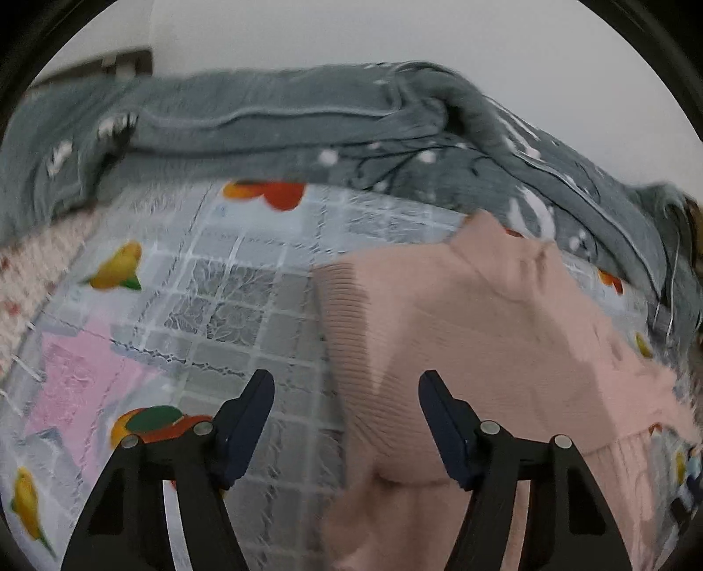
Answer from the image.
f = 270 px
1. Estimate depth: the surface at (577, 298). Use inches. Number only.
9.1
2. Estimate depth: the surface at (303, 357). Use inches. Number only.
6.8
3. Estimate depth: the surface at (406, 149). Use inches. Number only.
10.5
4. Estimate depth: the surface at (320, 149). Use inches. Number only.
10.5
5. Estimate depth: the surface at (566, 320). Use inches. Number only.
8.3
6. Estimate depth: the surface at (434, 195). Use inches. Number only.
10.9
